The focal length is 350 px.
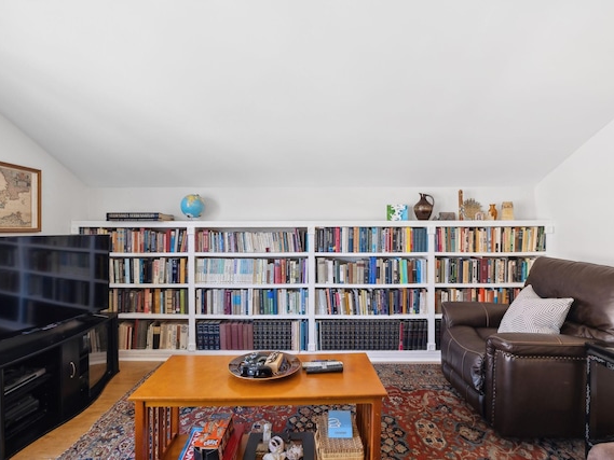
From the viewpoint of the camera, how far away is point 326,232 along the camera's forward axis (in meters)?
3.15

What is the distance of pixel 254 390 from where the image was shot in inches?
63.2

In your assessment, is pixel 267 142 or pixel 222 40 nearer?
pixel 222 40

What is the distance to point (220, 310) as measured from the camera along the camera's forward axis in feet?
10.5

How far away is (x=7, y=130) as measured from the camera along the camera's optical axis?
2.55 m

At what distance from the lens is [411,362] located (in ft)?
10.2

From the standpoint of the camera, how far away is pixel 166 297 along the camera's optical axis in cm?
318

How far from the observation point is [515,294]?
3206 mm

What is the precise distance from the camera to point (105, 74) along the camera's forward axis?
7.05 ft

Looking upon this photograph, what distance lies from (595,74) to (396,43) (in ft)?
4.21

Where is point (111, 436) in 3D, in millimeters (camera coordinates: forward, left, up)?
(2018, 1130, -1199)

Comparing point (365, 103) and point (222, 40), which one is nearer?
point (222, 40)

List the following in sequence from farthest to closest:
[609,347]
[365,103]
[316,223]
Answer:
[316,223]
[365,103]
[609,347]

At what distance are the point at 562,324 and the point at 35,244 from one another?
3325 mm

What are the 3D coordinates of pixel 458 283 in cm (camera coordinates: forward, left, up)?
(317, -137, -49)

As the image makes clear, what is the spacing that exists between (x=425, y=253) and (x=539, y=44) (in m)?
1.74

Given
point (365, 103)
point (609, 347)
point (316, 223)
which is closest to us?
point (609, 347)

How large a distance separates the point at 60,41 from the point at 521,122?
9.88 feet

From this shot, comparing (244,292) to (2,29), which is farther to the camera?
(244,292)

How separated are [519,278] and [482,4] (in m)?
2.38

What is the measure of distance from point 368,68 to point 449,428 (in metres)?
2.21

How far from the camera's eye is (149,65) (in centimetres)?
208

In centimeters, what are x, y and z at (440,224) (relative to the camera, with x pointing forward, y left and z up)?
(313, -119, 5)
